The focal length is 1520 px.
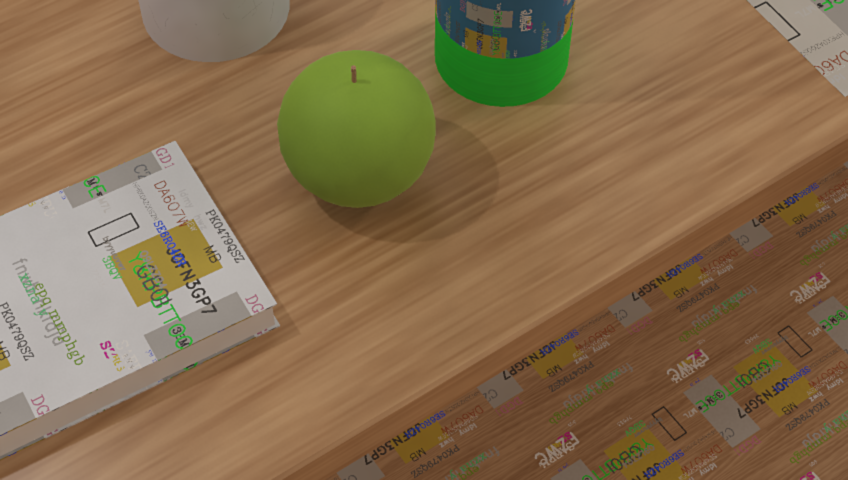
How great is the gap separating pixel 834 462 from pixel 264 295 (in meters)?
0.827

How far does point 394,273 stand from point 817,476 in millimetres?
756

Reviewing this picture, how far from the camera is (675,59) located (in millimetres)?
861

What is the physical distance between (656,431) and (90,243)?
31.05 inches

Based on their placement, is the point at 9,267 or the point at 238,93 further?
the point at 238,93

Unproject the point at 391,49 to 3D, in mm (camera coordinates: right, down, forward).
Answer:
(-18, -108, 865)

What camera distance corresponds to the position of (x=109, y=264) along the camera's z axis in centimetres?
75.5

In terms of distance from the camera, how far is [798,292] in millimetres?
1516

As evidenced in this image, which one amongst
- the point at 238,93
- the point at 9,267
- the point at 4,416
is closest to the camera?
the point at 4,416

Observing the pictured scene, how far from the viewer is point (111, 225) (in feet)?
2.520

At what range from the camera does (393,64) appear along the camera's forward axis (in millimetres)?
768

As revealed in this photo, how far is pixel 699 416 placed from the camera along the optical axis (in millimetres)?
1436

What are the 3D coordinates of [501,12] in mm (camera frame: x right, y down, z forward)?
(40, -117, 779)

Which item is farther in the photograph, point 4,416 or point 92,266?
point 92,266

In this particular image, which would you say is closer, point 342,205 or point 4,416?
point 4,416

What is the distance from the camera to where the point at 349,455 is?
29.08 inches

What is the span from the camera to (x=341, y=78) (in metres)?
0.754

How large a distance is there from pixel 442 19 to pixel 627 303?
2.434 ft

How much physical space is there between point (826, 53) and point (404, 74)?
0.259 m

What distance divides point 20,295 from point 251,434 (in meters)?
0.134

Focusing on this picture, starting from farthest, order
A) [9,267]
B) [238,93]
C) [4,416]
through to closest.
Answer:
[238,93] → [9,267] → [4,416]

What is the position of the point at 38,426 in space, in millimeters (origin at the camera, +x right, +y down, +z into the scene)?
(-181, 88, 715)

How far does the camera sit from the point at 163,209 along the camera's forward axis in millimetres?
774
